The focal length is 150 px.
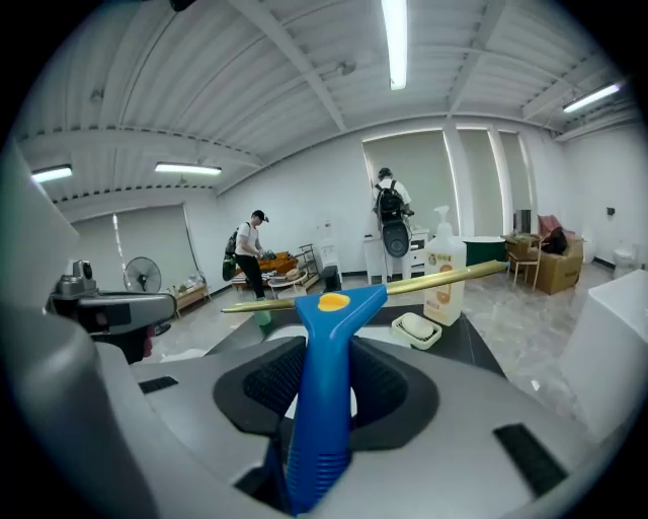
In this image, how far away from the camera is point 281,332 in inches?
20.10

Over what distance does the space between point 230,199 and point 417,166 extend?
15.193ft

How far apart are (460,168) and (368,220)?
2088mm

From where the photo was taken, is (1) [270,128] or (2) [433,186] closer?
(1) [270,128]

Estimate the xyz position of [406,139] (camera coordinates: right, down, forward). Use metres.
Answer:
(1.473, -2.337, 2.275)

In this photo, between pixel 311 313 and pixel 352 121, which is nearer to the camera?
pixel 311 313

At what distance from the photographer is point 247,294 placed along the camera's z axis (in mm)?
3316

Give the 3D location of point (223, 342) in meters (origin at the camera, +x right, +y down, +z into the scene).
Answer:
(-0.399, 0.302, 0.472)

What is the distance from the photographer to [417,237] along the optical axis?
2.23 metres

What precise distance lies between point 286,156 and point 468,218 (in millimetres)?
3889

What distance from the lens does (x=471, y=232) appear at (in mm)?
2297

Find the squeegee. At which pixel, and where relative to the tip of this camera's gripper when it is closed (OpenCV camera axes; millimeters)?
(327, 334), offset (6, -3, -6)

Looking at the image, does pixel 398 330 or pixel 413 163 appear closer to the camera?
pixel 398 330

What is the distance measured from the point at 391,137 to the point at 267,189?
113.81 inches

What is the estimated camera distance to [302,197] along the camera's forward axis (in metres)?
3.12

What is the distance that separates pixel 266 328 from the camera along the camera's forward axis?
1.755 ft

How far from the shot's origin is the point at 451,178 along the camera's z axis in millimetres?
2235

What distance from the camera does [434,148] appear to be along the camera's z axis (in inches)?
85.07
